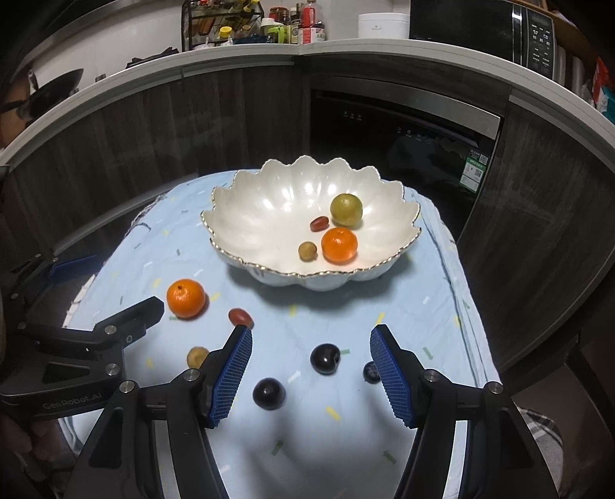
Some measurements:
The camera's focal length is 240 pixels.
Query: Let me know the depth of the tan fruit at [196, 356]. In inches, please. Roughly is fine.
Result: That's 7 in.
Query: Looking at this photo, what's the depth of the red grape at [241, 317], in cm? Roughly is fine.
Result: Somewhere near 23 cm.
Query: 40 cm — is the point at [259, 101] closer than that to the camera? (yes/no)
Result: No
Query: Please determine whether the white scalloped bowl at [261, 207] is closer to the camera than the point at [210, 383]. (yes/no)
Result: No
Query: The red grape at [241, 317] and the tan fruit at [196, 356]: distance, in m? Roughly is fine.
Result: Close to 0.06 m.
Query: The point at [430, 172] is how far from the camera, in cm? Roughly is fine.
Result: 46 cm or so.
